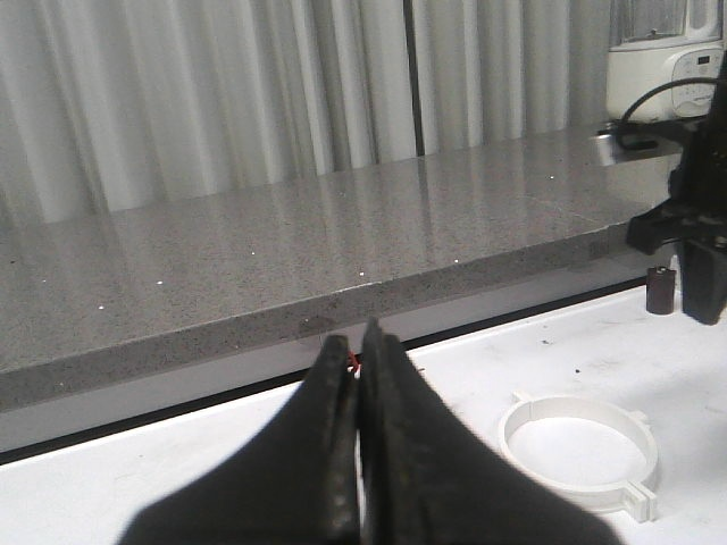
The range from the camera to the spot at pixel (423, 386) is 0.09 m.
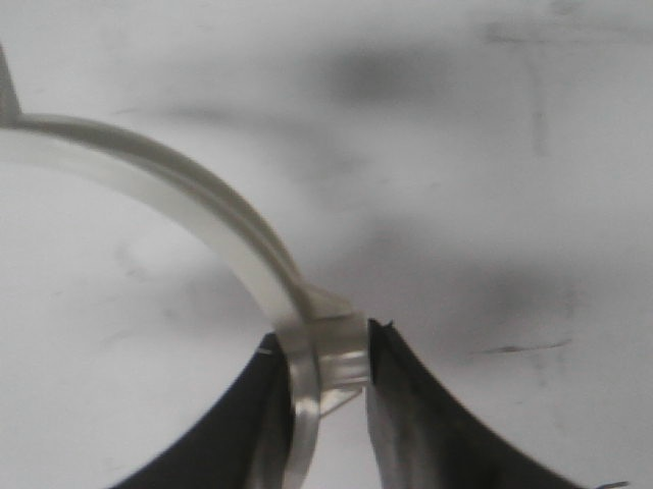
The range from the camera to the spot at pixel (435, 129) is 0.18 m.
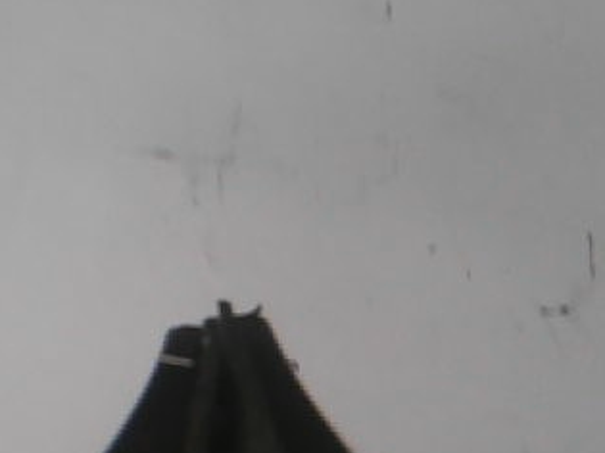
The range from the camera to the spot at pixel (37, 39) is 0.35 m.
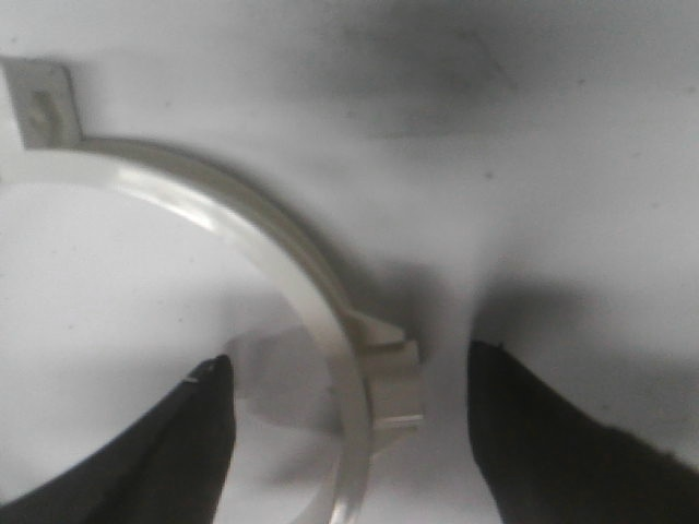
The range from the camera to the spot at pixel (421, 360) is 0.13 m.
